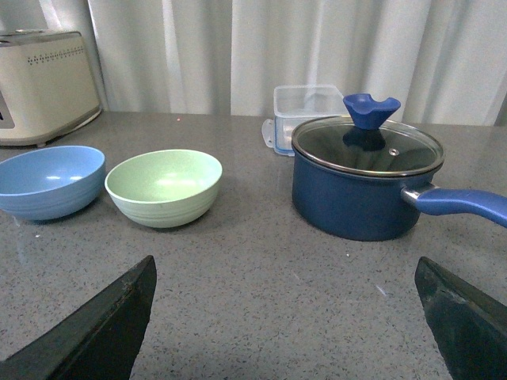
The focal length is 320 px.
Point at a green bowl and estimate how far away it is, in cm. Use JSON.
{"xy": [162, 189], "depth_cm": 42.4}
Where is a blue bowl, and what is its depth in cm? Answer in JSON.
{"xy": [48, 182], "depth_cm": 43.6}
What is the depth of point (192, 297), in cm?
28.4
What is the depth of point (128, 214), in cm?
33.9
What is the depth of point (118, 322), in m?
0.077
